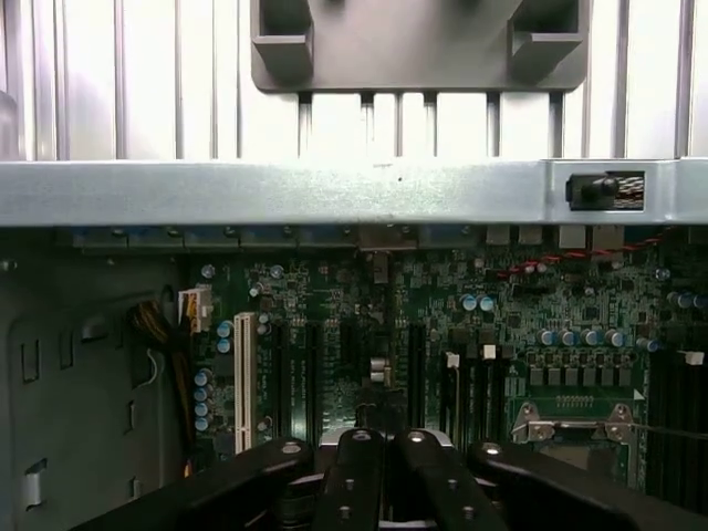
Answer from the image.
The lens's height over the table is 27.8 centimeters.
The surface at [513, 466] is 18.3 centimeters above the table.
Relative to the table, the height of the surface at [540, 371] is 2.4 centimeters.
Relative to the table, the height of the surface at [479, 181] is 16.8 centimeters.
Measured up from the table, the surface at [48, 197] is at 16.7 centimeters.
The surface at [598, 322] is 1.8 centimeters above the table.
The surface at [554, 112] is 0.0 centimeters above the table.
